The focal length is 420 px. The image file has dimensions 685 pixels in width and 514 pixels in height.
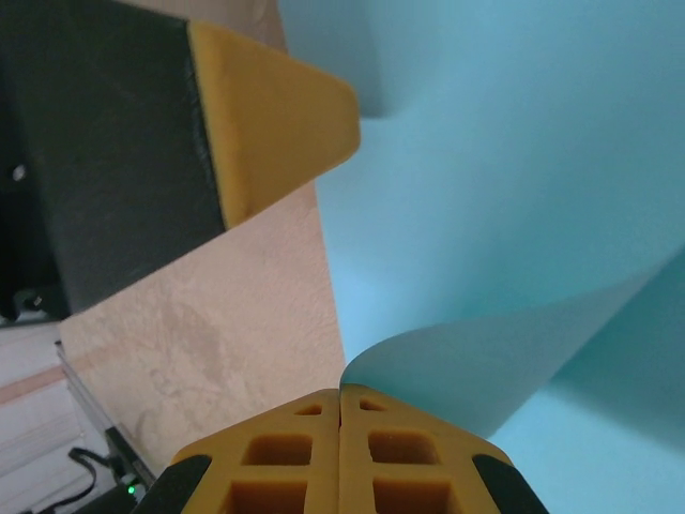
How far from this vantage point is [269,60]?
7.6cm

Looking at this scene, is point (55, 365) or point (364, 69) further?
point (55, 365)

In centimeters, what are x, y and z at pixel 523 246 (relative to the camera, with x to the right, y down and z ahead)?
(3.9, -0.2, 8.9)

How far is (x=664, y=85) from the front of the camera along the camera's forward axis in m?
0.07

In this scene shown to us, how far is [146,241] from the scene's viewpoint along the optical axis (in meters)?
0.08

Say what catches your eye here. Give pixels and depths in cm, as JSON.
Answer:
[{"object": "sheet", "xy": [514, 162], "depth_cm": 8.5}]

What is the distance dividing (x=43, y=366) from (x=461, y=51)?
719 mm

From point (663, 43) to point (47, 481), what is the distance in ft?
2.81

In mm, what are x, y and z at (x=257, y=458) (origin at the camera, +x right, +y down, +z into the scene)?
(-14, 35, 72)

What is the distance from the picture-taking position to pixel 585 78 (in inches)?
2.87

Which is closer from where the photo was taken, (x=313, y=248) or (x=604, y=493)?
(x=604, y=493)

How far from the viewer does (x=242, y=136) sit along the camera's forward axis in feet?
0.24

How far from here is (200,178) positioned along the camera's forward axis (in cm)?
7.4

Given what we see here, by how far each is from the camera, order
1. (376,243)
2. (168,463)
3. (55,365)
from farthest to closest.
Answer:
(55,365)
(168,463)
(376,243)

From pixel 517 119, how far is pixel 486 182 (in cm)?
1.4

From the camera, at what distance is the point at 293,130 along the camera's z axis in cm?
8.2

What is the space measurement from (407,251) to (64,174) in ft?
0.25

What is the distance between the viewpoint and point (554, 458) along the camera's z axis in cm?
9.8
